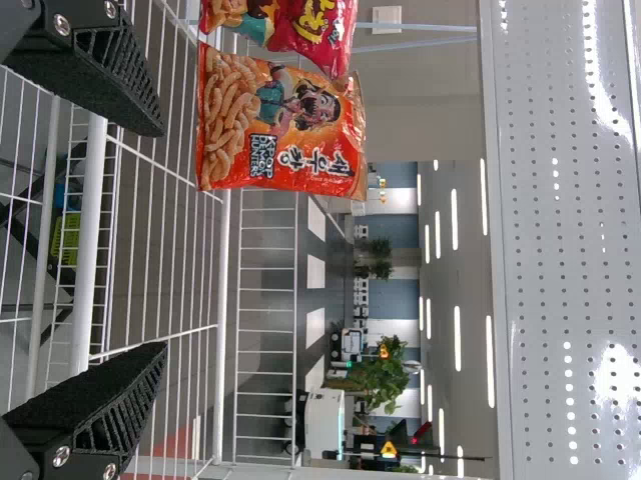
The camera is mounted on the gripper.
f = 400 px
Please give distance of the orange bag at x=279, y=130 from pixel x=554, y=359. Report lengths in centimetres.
41.8 centimetres

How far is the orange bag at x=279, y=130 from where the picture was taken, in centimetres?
46.1 centimetres

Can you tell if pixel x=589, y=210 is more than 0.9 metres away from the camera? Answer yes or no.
No

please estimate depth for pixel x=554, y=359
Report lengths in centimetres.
45.8 centimetres

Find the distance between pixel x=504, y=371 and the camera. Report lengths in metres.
0.461 metres

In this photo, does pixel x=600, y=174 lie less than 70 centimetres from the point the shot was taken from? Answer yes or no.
Yes

